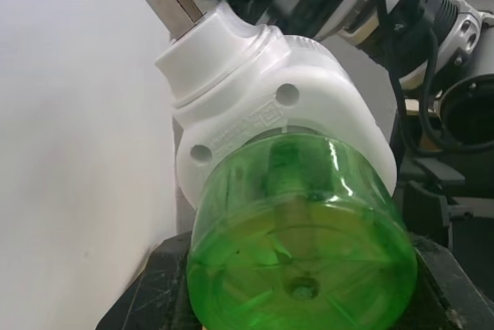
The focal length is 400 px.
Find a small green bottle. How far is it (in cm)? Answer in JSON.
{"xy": [302, 264], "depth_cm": 6.8}
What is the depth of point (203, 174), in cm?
9.7
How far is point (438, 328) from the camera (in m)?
0.063
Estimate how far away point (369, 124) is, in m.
0.093
